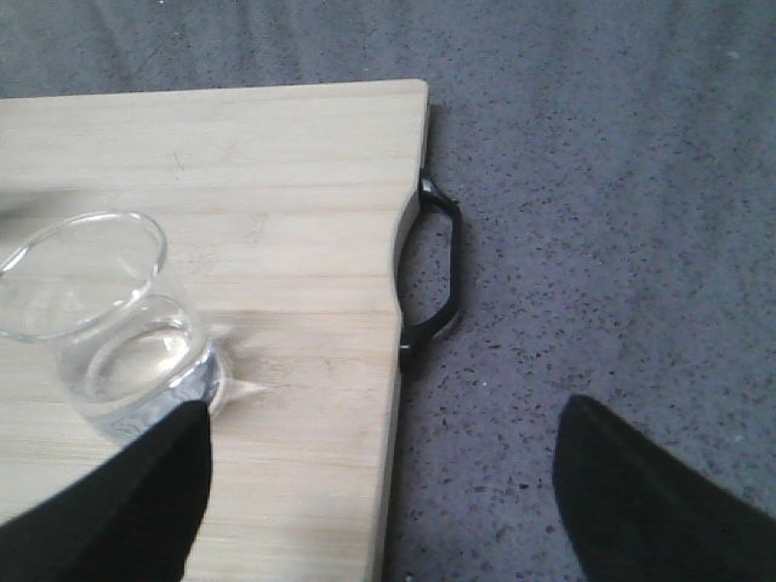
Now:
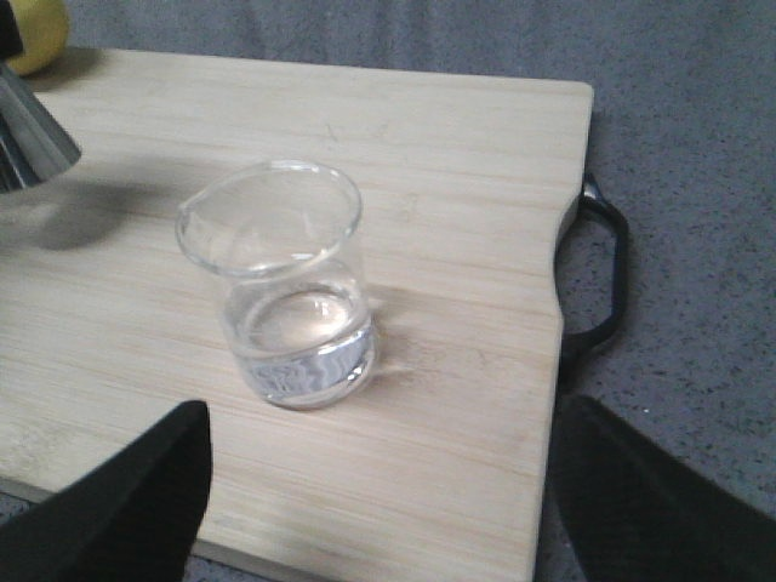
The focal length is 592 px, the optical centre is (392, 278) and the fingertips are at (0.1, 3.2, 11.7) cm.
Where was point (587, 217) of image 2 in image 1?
[431, 210]
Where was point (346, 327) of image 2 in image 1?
[185, 359]
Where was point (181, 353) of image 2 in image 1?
[34, 413]
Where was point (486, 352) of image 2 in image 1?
[332, 358]
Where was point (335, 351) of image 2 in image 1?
[179, 384]
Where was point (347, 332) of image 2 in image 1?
[187, 364]
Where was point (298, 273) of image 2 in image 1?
[121, 318]
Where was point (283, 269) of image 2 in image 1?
[101, 320]
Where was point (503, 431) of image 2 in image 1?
[348, 430]
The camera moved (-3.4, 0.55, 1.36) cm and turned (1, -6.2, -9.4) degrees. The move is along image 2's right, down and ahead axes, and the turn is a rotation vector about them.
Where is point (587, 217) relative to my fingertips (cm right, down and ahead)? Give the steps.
Match in image 1: (431, 210)
Lens distortion: small
With the camera's turn undone = (431, 210) rotated by (-1, 6.2, 9.4) degrees = (506, 232)
Parallax in x = 506 - 587 = -81 px
Pixels from centre = 506 - 392 = 114 px
Depth = (focal length * move right - pixels from centre * move ahead) / parallax = (592 * (-3.4) - 114 * 1.36) / (-81) = (-2012.8 - 155.04) / (-81) = -2167.84 / (-81) = 26.8 cm
Right of the camera = (x - centre x) * depth / focal length = (587 - 392) * 26.8 / 592 = 8.8 cm
Down from the camera = (y - centre y) * depth / focal length = (217 - 278) * 26.8 / 592 = -2.8 cm
Offset = (right, down, depth) - fingertips = (8.8, -2.8, 26.8) - (0.1, 3.2, 11.7) = (8.7, -6.0, 15.1) cm
Would closing now pinch that exact spot? no
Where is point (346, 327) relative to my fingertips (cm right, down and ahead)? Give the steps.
Match in image 1: (185, 359)
Lens distortion: small
With the camera's turn undone = (185, 359) rotated by (-1, 6.2, 9.4) degrees = (243, 338)
Parallax in x = 243 - 346 = -103 px
Pixels from centre = 243 - 392 = -149 px
Depth = (focal length * move right - pixels from centre * move ahead) / parallax = (592 * (-3.4) - (-149) * 1.36) / (-103) = (-2012.8 - (-202.64)) / (-103) = -1810.16 / (-103) = 17.6 cm
Right of the camera = (x - centre x) * depth / focal length = (346 - 392) * 17.6 / 592 = -1.4 cm
Down from the camera = (y - centre y) * depth / focal length = (327 - 278) * 17.6 / 592 = 1.5 cm
Offset = (right, down, depth) - fingertips = (-1.4, 1.5, 17.6) - (0.1, 3.2, 11.7) = (-1.5, -1.7, 5.9) cm
Would closing now pinch that exact spot? no
